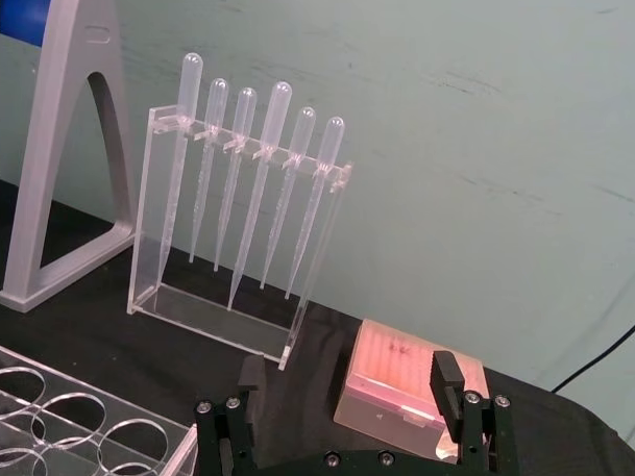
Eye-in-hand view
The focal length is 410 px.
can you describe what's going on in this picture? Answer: it looks like a lab-style setup on a black surface against a pale greenish wall. a clear rack holds six plastic droppers, with a pinkish box to its right and a clear holder with round holes at the lower left. part of a grey frame stands on the left, and black gripper jaws show at the bottom.
Hey, which is nearer the camera, the pink box at pixel <403, 376> or the point at <19, 78>? Answer: the pink box at pixel <403, 376>
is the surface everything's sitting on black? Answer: yes, it's covered in something black.
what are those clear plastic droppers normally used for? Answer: they're used for sucking up and transferring small amounts of liquid.
Give the depth of the point at <297, 41> relative to the camera. Use cm. Round it. Spell it out. Answer: sixty-five centimetres
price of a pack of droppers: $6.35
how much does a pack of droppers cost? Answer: $6.35 a pack
